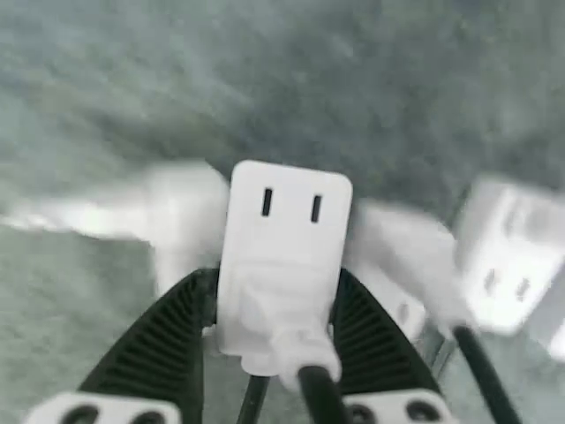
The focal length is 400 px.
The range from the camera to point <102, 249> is 6 inches.
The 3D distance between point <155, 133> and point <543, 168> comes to 5 inches.
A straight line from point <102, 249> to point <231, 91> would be 3 inches long.
